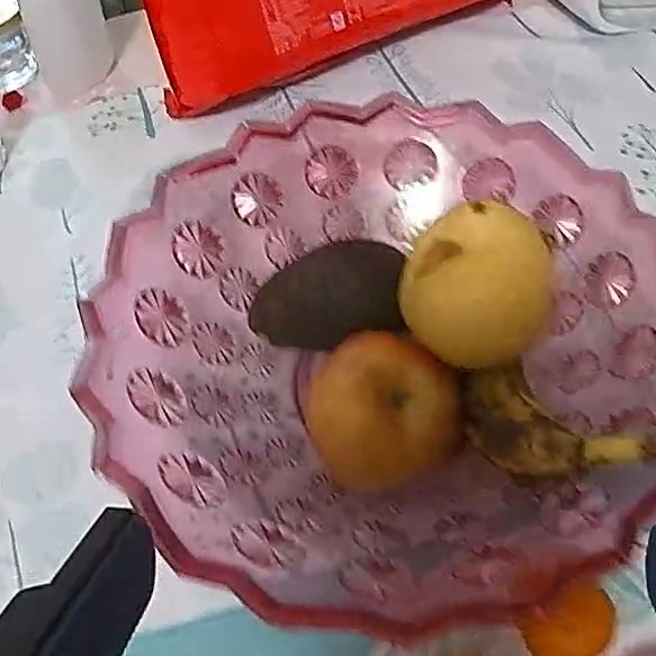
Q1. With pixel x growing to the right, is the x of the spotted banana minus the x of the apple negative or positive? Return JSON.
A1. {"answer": "positive"}

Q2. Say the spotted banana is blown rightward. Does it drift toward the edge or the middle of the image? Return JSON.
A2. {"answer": "the edge"}

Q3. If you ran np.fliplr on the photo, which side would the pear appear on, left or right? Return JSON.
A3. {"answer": "left"}

